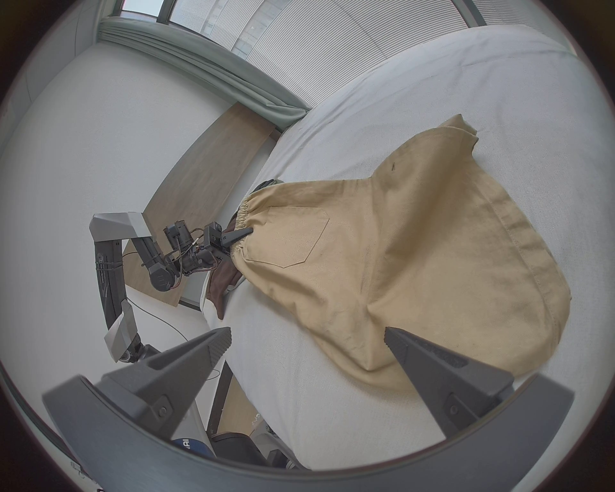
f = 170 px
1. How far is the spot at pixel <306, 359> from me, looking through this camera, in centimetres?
19.0 centimetres
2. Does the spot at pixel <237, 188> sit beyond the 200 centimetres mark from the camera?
no
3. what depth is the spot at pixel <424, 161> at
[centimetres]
11.2 centimetres
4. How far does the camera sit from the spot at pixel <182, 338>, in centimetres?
76.2 centimetres
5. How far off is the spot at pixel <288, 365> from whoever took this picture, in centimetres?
20.4 centimetres
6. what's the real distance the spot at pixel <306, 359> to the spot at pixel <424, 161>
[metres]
0.252 metres
